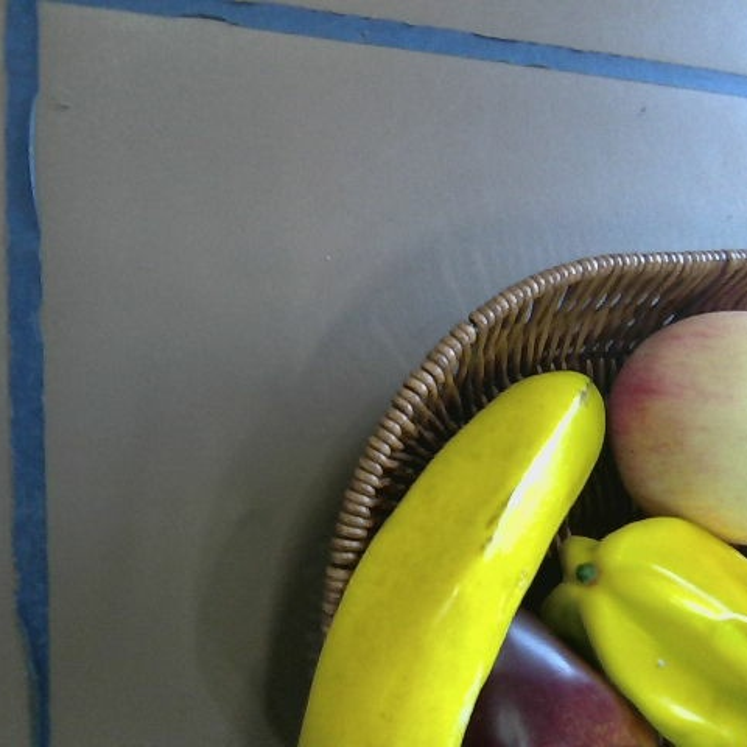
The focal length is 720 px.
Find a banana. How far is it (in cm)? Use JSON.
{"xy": [442, 576], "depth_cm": 18.3}
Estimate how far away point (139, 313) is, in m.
0.23
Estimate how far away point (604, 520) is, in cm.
27.1
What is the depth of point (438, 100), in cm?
26.8
